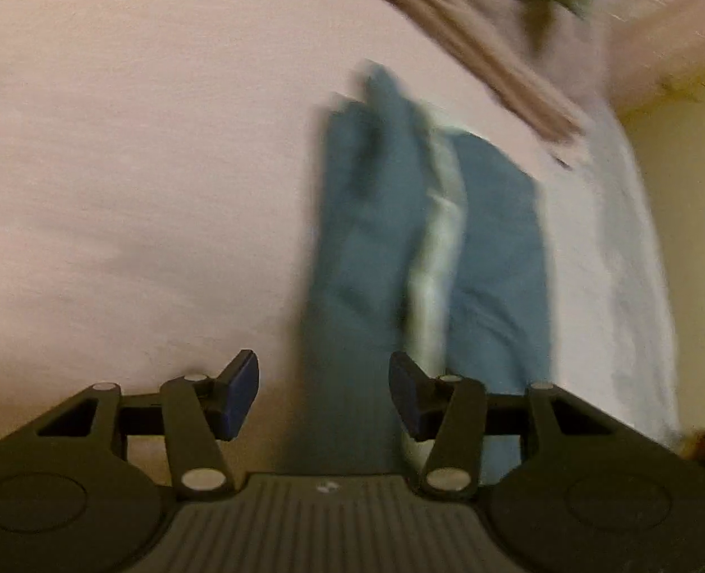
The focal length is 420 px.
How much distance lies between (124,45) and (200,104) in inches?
2.35

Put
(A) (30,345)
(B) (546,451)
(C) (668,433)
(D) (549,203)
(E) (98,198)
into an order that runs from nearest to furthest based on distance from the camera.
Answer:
(B) (546,451) → (A) (30,345) → (E) (98,198) → (D) (549,203) → (C) (668,433)

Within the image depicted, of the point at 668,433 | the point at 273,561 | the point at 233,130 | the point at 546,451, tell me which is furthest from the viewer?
the point at 668,433

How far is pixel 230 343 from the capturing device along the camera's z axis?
0.186 m

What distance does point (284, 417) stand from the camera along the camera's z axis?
194 millimetres

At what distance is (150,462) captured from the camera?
0.148 m

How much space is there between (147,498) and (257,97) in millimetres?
231

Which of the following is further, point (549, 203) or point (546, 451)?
point (549, 203)

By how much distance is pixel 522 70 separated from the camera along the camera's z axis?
1.437 feet

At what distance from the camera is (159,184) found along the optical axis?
180 millimetres

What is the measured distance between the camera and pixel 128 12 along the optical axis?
0.598ft

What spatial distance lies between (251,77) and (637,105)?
7.854 ft

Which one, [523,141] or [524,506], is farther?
[523,141]

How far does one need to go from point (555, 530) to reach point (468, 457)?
2.3 cm

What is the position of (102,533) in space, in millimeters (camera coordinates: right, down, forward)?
(-35, 36, 45)

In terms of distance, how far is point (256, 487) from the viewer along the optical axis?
61 millimetres

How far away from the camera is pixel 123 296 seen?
15.8 cm

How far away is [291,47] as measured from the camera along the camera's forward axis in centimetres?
26.1

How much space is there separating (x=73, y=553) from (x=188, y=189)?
177 mm

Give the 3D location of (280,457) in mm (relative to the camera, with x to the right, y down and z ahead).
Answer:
(-34, 82, 187)

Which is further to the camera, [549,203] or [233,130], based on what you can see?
[549,203]

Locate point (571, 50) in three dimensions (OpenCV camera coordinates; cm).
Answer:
(29.9, -31.2, 44.0)

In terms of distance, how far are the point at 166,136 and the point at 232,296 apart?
0.089 m
